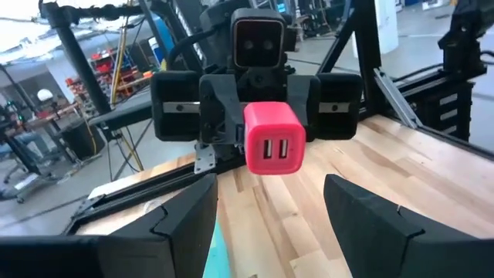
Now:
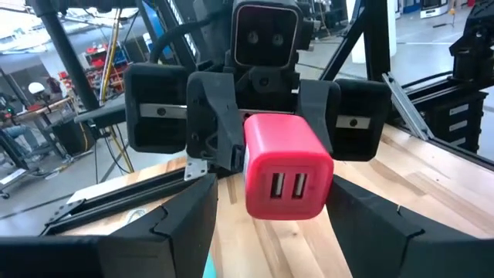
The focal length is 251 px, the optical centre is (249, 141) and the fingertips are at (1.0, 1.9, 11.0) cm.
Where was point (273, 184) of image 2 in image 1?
[264, 148]
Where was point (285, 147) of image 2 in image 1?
[271, 121]
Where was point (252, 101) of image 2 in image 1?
[250, 95]
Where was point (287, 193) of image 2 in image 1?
[275, 154]
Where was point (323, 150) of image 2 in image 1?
[297, 122]
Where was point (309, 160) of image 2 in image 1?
[288, 129]
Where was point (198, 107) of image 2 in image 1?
[209, 102]
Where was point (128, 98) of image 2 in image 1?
[154, 98]
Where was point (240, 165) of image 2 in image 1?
[242, 138]
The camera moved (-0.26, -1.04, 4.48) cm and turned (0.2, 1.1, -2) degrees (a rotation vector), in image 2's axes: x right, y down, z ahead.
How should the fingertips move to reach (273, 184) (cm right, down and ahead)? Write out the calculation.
In image 1: (264, 148)
Lens distortion: small
Without the rotation = (264, 148) rotated by (-0.2, -1.1, 2) degrees = (259, 149)
Disparity in y = 149 - 184 = -35 px
Pixels from centre = 149 - 141 = 8 px
Depth = (focal length * move down - pixels from centre * move ahead) / disparity = (251 * (-1.04) - 8 * 4.48) / (-35) = (-261.04 - 35.84) / (-35) = -296.88 / (-35) = 8.5 cm
Right of the camera = (x - centre x) * depth / focal length = (273 - 249) * 8.5 / 251 = 0.8 cm
Down from the camera = (y - centre y) * depth / focal length = (184 - 141) * 8.5 / 251 = 1.5 cm
Offset = (right, down, depth) - fingertips = (0.8, 1.5, 8.5) - (1.0, 1.9, 11.0) = (-0.2, -0.4, -2.5) cm
If I closed now, would that point be between the fingertips? maybe
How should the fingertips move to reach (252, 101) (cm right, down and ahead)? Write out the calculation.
In image 1: (250, 95)
Lens distortion: small
Without the rotation = (250, 95) rotated by (-0.2, -1.1, 2) degrees = (247, 96)
Disparity in x = 247 - 252 = -5 px, too small to triangulate
Depth: about 18.5 cm
Right of the camera = (x - centre x) * depth / focal length = (252 - 249) * 18.5 / 251 = 0.2 cm
Down from the camera = (y - centre y) * depth / focal length = (101 - 141) * 18.5 / 251 = -2.9 cm
Offset = (right, down, depth) - fingertips = (0.2, -2.9, 18.5) - (1.0, 1.9, 11.0) = (-0.8, -4.8, 7.5) cm
If I closed now, would that point be between the fingertips? no
